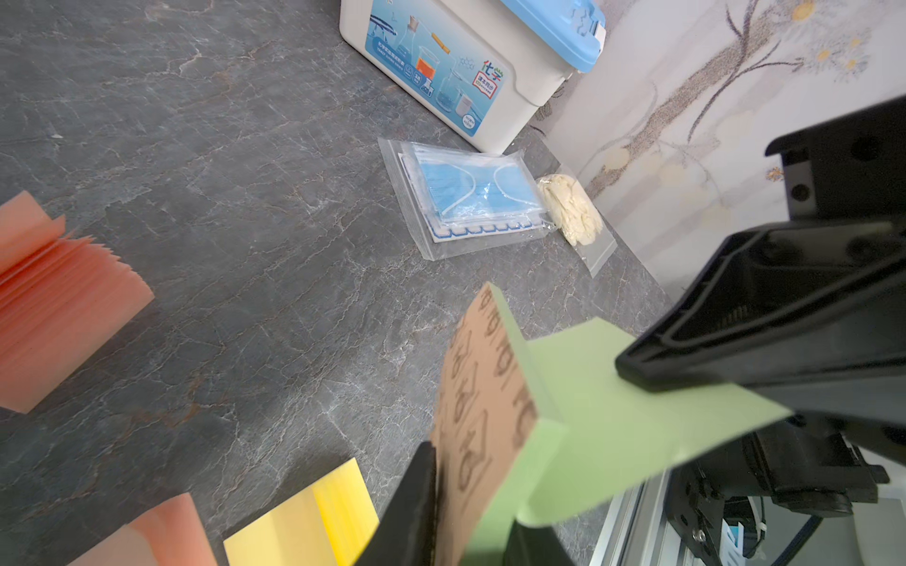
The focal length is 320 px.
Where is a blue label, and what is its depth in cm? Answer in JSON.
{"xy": [423, 45], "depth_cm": 39.7}
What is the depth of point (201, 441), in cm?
19.1
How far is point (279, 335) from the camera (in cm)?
23.6
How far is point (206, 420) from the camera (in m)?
0.196
